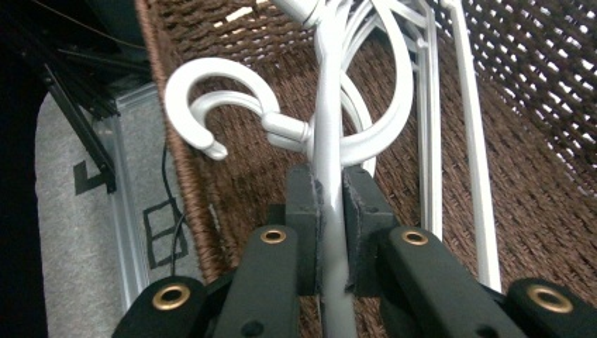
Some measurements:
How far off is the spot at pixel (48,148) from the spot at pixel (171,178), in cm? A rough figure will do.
52 cm or so.
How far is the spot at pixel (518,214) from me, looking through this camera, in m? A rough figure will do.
Approximately 0.23 m.
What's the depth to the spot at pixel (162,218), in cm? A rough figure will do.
97 cm.
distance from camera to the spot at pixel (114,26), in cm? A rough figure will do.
The spot at pixel (114,26) sits about 107 cm away.
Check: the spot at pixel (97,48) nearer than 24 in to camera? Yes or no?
no
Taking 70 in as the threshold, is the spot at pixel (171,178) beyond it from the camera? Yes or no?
no
